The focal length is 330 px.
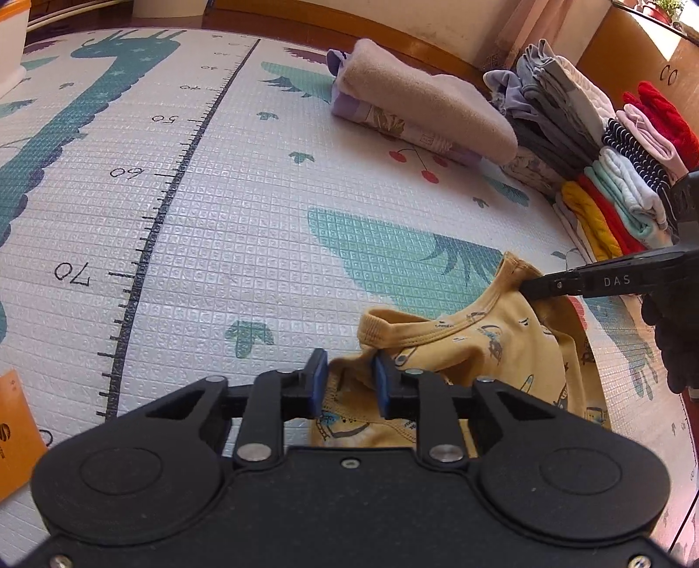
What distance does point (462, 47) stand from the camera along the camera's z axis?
117.2 cm

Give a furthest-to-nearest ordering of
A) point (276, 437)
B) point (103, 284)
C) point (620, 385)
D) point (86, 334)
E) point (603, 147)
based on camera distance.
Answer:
point (603, 147) → point (620, 385) → point (103, 284) → point (86, 334) → point (276, 437)

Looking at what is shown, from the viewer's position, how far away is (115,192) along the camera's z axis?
190 mm

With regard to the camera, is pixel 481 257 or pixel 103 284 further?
pixel 481 257

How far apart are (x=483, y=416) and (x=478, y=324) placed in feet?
0.36

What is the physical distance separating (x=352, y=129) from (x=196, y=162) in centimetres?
21.5

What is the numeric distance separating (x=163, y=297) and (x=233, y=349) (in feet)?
0.17

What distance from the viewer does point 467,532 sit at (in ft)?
0.13

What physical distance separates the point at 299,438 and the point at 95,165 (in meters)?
0.26

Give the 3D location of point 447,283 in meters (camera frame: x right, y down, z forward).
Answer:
(0.077, 0.002, 0.255)

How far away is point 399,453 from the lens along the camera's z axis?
2.37 inches

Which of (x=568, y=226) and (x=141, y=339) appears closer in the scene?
(x=141, y=339)

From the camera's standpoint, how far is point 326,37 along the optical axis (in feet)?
2.98

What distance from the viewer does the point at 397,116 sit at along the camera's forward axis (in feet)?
1.19

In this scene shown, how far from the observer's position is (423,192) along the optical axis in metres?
0.34

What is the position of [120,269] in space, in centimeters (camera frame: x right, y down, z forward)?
(-13.8, -0.7, 15.9)

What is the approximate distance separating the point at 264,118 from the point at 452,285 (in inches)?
10.62

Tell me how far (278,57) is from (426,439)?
0.67 meters

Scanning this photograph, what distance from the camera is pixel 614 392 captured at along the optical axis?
256 mm

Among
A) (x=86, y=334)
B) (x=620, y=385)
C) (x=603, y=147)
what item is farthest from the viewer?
(x=603, y=147)

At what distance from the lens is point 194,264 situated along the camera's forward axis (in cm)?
18.2

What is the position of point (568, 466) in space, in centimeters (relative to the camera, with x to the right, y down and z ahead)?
(4.4, 3.7, 4.7)

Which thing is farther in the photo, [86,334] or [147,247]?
[147,247]
